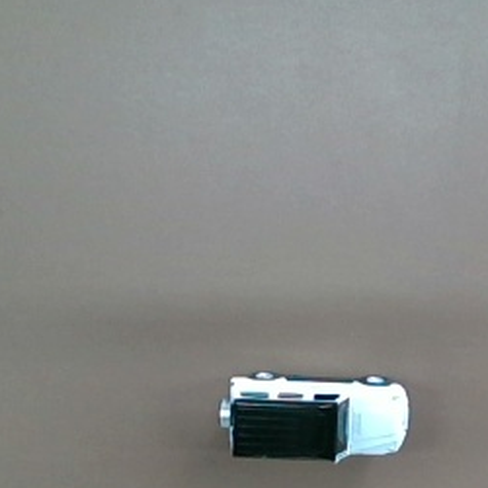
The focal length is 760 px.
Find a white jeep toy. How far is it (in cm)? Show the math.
Pixel: (274, 416)
Edge pixels: (312, 457), (315, 377)
Apparent size = √((315 − 312)² + (457 − 377)²) = 80 px
True size ≈ 5.6 cm
Distance from the camera = focal length × true size / apparent size = 760 × 5.6 / 80 = 53.2 cm
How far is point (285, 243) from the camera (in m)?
0.54
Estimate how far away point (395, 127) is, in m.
0.52
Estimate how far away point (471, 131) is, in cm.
51.6
